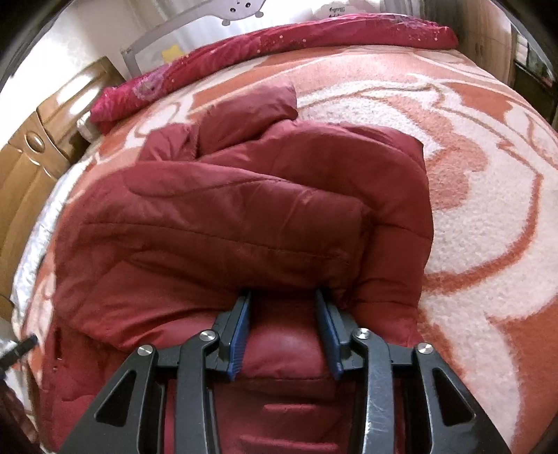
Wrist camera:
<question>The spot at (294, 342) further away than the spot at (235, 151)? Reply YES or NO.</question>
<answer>NO</answer>
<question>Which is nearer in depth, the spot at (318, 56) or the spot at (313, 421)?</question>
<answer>the spot at (313, 421)</answer>
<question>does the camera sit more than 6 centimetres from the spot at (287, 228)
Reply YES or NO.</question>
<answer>YES</answer>
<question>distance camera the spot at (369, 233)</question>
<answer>about 10.7 centimetres</answer>
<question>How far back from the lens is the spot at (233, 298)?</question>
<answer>about 11.8 centimetres</answer>
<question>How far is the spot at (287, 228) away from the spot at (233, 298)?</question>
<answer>about 5.2 centimetres</answer>
